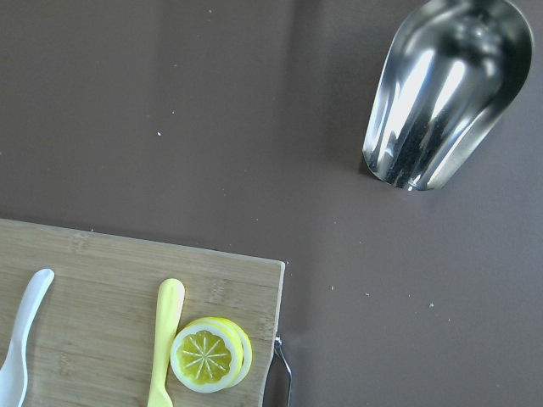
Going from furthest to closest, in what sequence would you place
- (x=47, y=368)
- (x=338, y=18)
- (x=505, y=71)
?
(x=47, y=368) → (x=338, y=18) → (x=505, y=71)

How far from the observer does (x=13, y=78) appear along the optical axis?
1.255ft

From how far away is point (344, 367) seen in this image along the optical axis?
33.2 cm

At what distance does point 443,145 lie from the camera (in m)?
0.297

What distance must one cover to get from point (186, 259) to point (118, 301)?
74 mm

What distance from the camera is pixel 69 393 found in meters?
0.351

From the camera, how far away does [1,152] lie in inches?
15.14

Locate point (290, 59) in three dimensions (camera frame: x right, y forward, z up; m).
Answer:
(0.016, 0.340, 0.124)

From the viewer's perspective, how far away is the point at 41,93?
0.378 meters

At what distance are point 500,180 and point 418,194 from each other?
0.208ft

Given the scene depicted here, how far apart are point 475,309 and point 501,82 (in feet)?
0.582

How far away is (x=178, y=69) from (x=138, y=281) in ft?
0.633

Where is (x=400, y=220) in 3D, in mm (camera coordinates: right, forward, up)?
(106, 326, -15)

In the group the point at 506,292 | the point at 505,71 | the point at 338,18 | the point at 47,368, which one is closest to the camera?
the point at 505,71

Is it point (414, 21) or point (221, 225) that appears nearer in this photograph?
point (414, 21)

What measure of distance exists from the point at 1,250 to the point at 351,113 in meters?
0.343

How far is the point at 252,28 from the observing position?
1.134ft

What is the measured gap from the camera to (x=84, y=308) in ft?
1.152

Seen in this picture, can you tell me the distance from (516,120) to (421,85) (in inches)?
3.33

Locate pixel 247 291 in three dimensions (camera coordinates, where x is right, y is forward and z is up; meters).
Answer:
(-0.021, 0.329, -0.075)

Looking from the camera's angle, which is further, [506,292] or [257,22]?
[257,22]

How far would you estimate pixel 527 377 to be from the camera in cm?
31.0

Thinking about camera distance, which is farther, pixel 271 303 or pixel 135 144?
pixel 135 144
